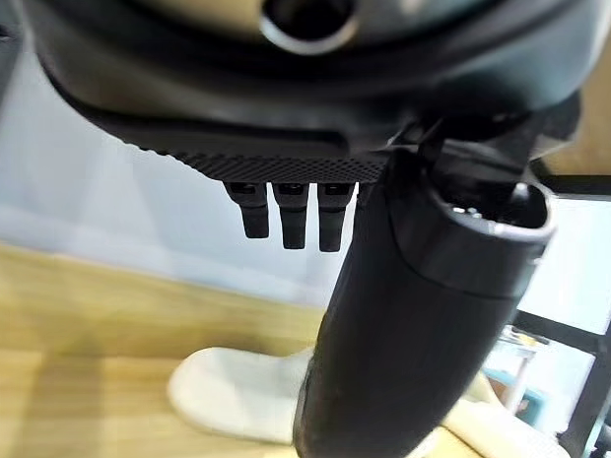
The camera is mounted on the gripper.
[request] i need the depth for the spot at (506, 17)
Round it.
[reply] about 0.04 metres
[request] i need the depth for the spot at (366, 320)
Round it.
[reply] about 0.06 metres
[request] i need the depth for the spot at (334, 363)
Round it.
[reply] about 0.07 metres
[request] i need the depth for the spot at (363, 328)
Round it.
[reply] about 0.06 metres
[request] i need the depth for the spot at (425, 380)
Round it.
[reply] about 0.06 metres
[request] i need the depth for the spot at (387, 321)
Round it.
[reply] about 0.06 metres
